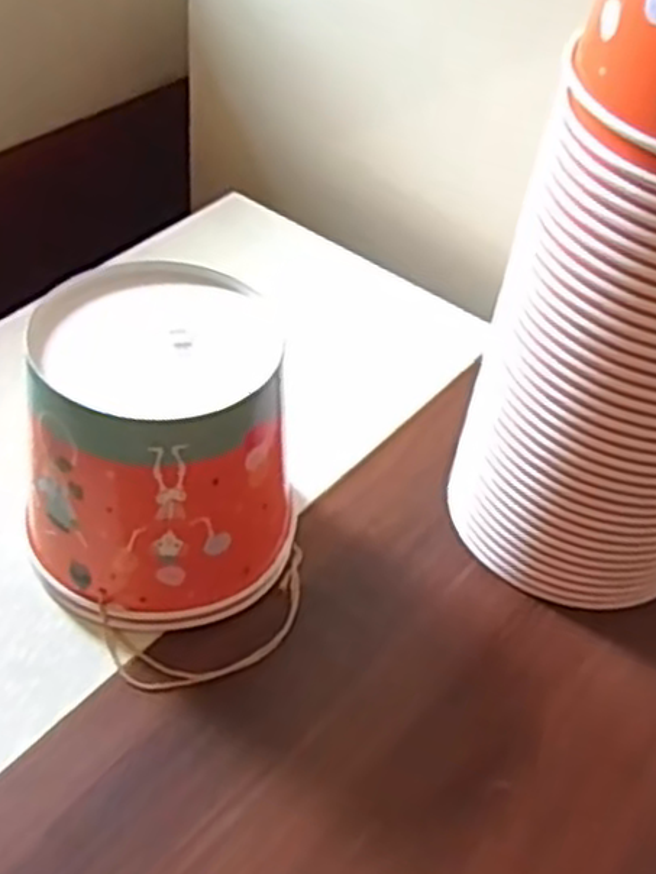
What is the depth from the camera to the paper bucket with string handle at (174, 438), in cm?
52.6
